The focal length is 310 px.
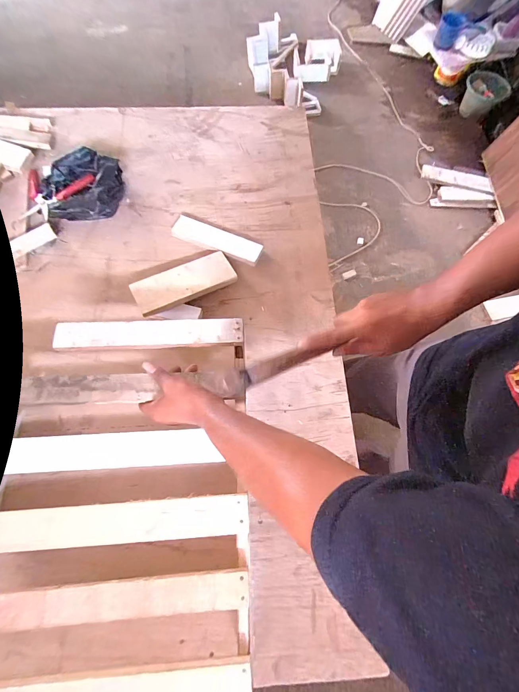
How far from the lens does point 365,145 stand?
5.292 feet

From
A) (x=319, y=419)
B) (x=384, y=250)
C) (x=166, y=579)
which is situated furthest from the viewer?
(x=384, y=250)

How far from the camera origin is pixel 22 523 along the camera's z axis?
0.42m

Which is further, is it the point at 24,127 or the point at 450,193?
the point at 450,193

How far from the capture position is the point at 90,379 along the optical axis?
490 millimetres

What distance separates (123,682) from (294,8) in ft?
9.66

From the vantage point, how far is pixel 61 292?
632 mm

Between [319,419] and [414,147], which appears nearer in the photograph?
[319,419]

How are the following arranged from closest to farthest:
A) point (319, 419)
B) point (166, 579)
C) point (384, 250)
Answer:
point (166, 579)
point (319, 419)
point (384, 250)

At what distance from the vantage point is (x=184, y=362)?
603 millimetres

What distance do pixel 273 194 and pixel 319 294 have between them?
28.0cm

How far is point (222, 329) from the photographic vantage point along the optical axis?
52.1cm

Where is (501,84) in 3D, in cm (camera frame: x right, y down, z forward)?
(124.4, -134.6, 161.3)

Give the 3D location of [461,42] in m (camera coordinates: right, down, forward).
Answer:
(1.023, -1.538, 1.590)

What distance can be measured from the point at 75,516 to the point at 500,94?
2.43 m

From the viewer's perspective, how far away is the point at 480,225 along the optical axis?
1518 millimetres

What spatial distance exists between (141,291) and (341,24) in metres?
2.43

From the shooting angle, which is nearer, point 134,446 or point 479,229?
point 134,446

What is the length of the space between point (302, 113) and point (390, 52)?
169.6 cm

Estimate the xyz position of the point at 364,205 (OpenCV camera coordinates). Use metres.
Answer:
(0.519, -0.695, 1.558)

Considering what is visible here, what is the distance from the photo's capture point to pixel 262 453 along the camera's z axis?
1.075 ft

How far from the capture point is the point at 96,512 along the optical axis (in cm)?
43.5

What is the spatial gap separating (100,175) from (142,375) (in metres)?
0.45
